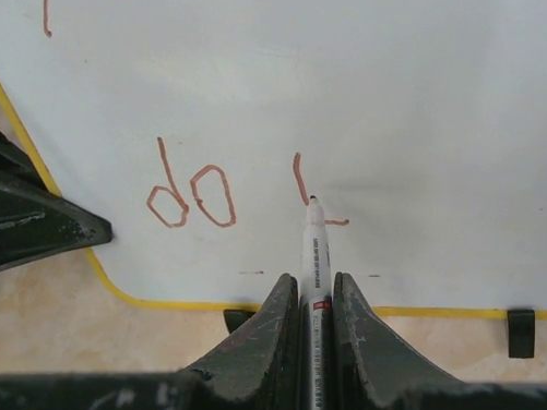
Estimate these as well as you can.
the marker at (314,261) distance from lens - 15.2 centimeters
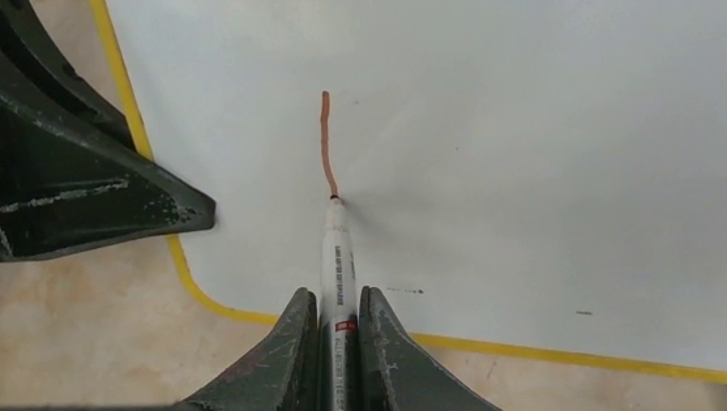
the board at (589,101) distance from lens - 17.3 centimeters
